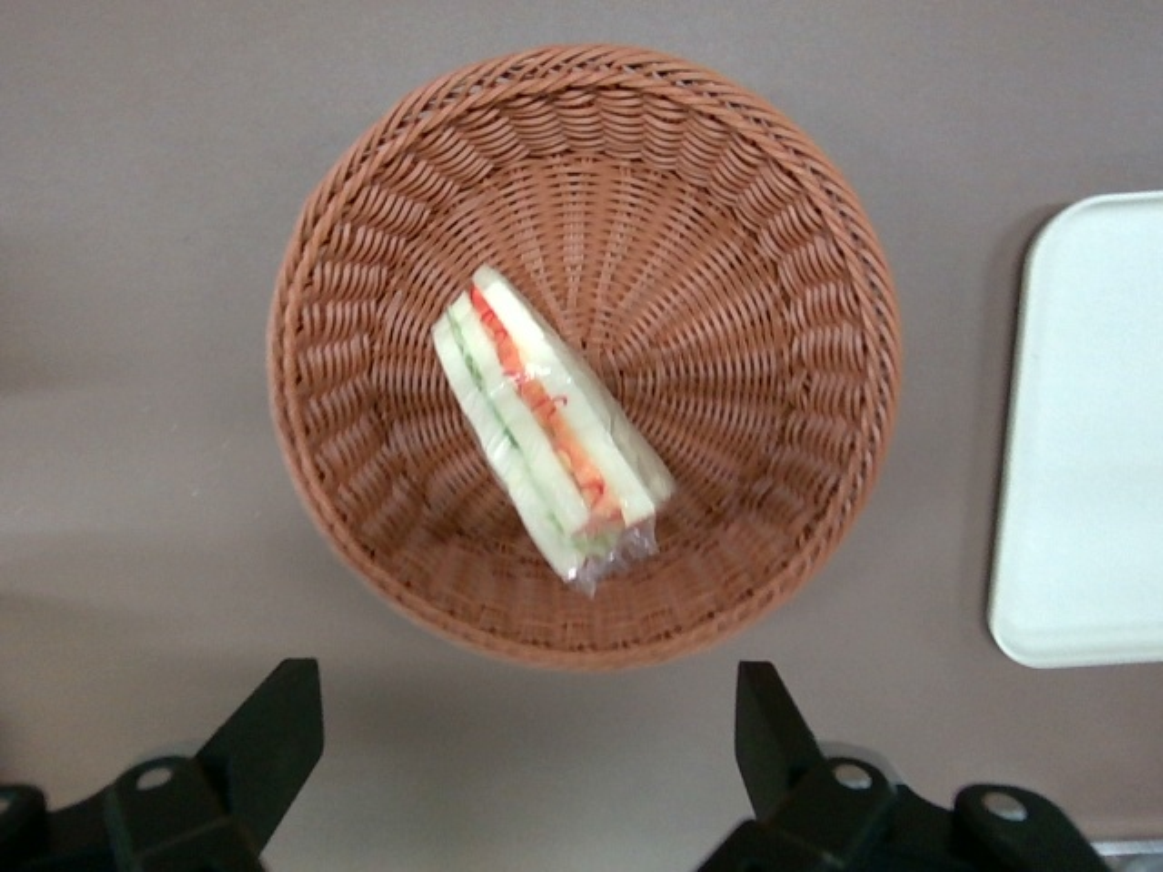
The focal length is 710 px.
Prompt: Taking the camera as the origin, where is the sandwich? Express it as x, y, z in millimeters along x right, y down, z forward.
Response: -16, -3, 286

